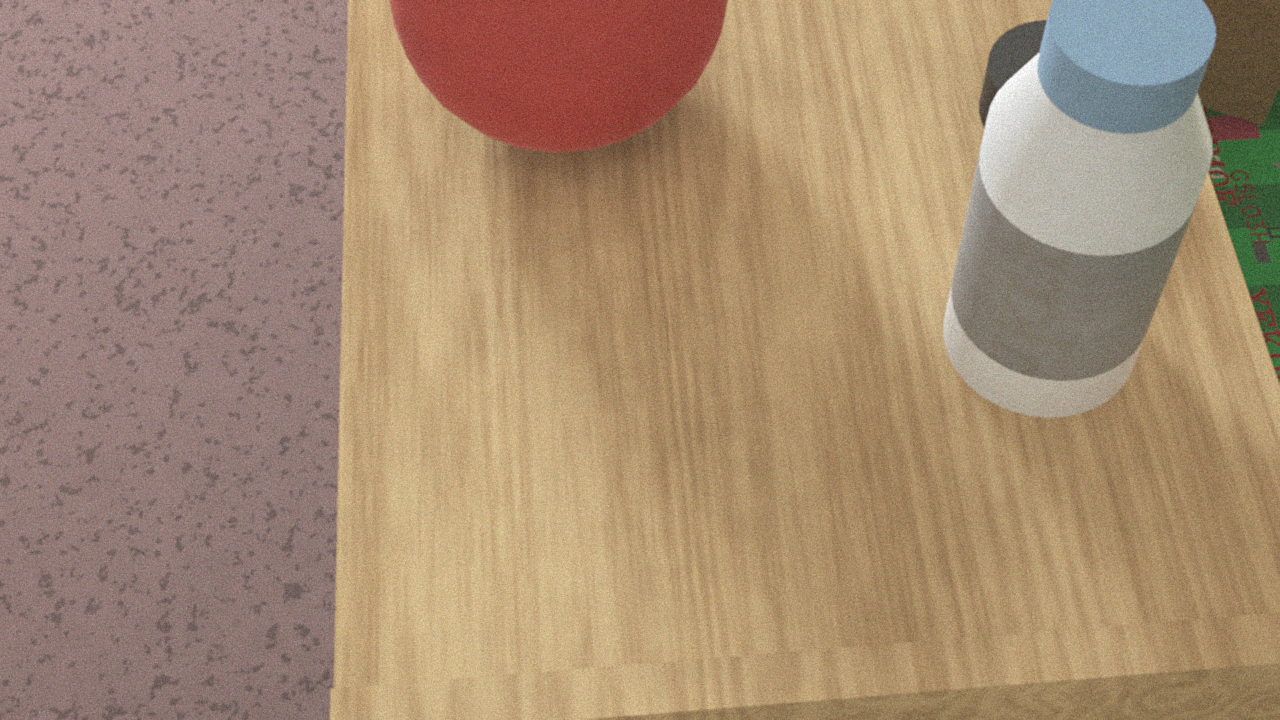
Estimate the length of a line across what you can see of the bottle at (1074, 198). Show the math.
Actual span ≈ 4.2 cm
Edge pixels: (974, 177), (1188, 223)
Apparent span = √((1188 - 974)² + (223 - 177)²) = 219 px
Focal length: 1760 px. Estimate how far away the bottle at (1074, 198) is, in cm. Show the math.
Depth = focal length · actual span / apparent span = 1760 · 4.2 / 219 = 33.8 cm
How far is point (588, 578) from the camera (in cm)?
37.2
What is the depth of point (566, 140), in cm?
40.8
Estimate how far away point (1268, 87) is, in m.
0.773
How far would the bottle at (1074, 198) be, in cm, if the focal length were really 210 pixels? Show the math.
Depth = focal length · actual span / apparent span = 210 · 4.2 / 219 = 4.0 cm
